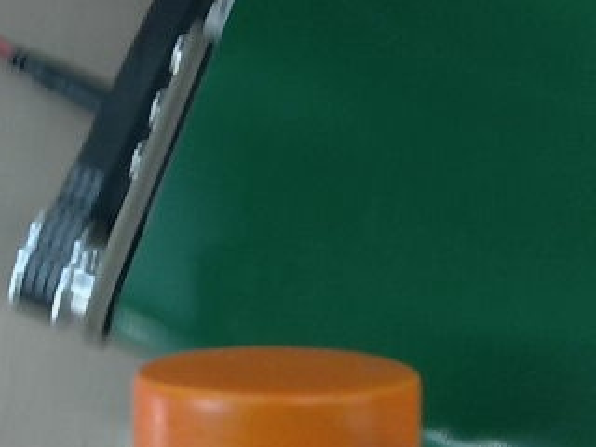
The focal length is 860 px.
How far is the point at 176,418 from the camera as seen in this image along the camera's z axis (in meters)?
0.123

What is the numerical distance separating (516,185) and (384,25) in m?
0.050

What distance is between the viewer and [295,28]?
0.215m

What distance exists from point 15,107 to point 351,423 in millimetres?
209

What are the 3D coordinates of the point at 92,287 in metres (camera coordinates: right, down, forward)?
(-0.053, 0.017, 0.218)

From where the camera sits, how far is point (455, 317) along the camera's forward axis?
210 mm

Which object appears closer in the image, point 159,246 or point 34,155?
point 159,246

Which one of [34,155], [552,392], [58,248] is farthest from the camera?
[34,155]

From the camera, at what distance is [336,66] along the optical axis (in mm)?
214

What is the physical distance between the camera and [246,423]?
4.71 inches

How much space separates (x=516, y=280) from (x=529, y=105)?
0.041 meters

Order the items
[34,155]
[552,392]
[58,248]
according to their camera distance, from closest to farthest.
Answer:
[552,392] → [58,248] → [34,155]

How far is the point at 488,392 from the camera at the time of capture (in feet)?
0.684

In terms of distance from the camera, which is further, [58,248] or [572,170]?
[58,248]

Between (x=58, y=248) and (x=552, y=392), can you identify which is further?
(x=58, y=248)

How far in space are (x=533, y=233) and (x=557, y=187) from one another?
0.48 inches

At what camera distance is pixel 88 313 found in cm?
21.4

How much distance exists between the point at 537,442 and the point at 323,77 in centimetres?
10.0

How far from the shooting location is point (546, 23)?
21.3cm

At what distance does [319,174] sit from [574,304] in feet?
0.218

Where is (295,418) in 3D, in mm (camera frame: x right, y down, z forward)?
(0, 27, 120)

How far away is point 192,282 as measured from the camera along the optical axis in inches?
8.36

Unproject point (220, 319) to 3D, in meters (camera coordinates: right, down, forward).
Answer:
(-0.019, 0.024, 0.212)
